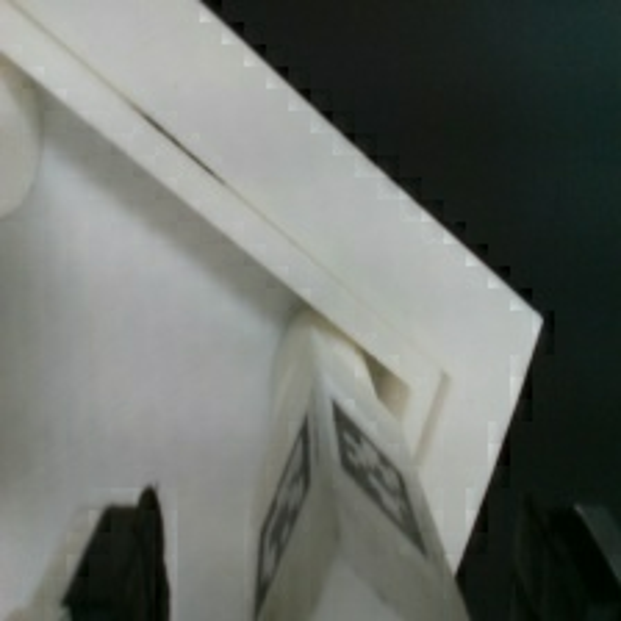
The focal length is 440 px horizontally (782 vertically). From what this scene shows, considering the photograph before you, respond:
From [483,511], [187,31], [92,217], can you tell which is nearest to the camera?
[187,31]

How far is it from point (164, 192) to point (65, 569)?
8.5cm

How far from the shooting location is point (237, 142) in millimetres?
114

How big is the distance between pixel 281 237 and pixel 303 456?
49 mm

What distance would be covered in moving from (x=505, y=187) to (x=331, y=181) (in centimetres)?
6.8

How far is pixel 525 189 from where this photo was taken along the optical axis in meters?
0.149

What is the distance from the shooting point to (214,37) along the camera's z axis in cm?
11.0

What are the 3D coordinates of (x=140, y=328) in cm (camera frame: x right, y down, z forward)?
(-5.8, 0.4, 14.7)

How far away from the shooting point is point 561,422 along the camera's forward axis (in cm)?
16.3

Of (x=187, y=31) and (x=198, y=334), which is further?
(x=198, y=334)

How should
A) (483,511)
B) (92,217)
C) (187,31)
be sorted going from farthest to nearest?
1. (483,511)
2. (92,217)
3. (187,31)

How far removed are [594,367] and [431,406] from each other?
7.5cm

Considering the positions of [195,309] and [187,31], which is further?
[195,309]

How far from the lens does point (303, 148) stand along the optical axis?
0.380 feet

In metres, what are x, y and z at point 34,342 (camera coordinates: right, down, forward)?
(-0.093, 0.007, 0.145)

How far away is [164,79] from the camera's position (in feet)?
0.365

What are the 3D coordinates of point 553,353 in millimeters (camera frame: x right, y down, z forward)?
(86, 10, 159)

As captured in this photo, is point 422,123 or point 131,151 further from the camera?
point 422,123

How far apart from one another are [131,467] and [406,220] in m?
0.105

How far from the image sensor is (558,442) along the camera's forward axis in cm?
16.4

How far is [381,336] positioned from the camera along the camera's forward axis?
0.125m

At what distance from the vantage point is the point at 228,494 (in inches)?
6.19
